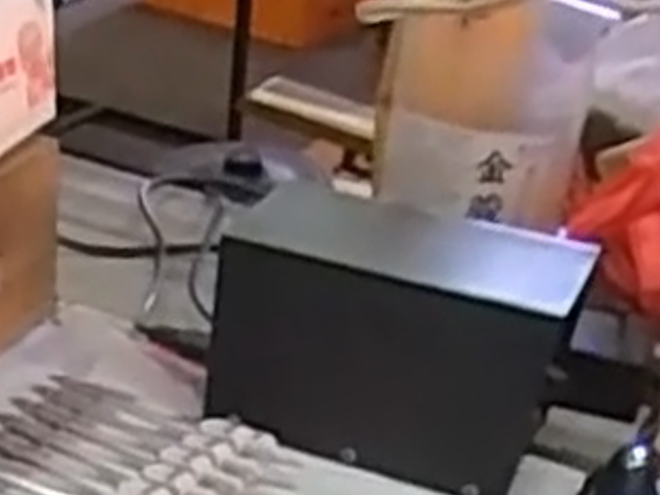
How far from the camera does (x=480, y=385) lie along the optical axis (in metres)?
0.701

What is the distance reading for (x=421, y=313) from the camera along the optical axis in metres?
0.705

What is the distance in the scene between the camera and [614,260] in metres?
0.923

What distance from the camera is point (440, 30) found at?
1.012 meters

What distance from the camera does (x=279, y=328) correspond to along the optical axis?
72.4 centimetres

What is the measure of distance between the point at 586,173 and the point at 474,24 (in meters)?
0.131

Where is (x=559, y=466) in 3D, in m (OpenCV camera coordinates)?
(0.113, 0.108, 0.769)

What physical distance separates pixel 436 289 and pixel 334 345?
2.13 inches

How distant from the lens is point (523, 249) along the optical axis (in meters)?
0.745

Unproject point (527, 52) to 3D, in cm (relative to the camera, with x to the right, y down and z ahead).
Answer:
(12.6, -12.5, 101.8)

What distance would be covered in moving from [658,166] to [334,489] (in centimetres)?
33.4

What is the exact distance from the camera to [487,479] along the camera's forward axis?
71.4 centimetres

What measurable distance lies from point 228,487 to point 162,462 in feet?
0.105

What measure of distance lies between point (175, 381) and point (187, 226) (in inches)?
9.31

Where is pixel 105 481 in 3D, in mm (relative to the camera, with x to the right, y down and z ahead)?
(-100, 104, 675)

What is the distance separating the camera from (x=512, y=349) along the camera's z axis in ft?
2.264

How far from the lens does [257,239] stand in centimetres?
74.3

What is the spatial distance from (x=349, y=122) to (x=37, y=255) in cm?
73.0
